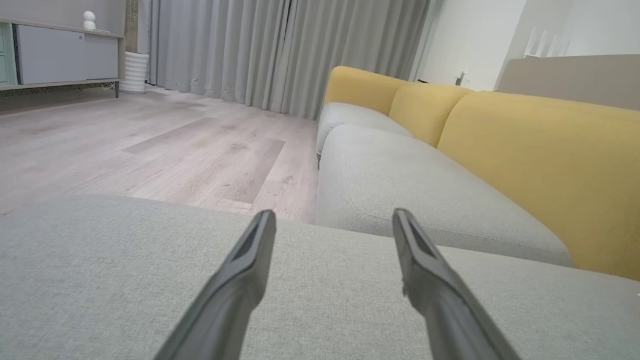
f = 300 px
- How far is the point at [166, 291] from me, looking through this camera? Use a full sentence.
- The z-distance from the camera to the point at [166, 291] is 9.7 in.
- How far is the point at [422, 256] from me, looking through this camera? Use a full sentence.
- The z-distance from the camera to the point at [422, 256] is 3.1 in.
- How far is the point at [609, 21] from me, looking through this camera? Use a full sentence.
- The z-distance from the camera to the point at [609, 21] is 50.6 in.
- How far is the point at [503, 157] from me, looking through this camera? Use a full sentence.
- The z-distance from the camera to the point at [503, 157] is 41.5 in.
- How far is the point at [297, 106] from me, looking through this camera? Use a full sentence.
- The z-distance from the camera to the point at [297, 106] is 143.8 in.
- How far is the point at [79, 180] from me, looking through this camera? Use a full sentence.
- The z-distance from the camera to the point at [79, 180] is 45.2 in.
